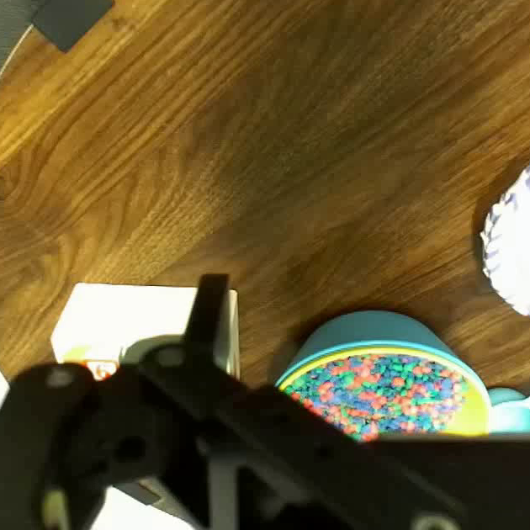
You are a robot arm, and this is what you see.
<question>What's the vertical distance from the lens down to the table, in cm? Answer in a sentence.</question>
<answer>The camera is at 37.0 cm.</answer>
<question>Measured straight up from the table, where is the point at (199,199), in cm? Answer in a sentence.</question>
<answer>Its height is 0.0 cm.</answer>
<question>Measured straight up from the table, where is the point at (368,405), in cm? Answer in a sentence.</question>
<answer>Its height is 5.5 cm.</answer>
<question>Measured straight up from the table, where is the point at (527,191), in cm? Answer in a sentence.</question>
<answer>Its height is 4.2 cm.</answer>
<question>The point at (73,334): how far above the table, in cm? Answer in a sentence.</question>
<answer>Its height is 5.5 cm.</answer>
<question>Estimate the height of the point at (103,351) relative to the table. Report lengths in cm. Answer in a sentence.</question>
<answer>Its height is 6.4 cm.</answer>
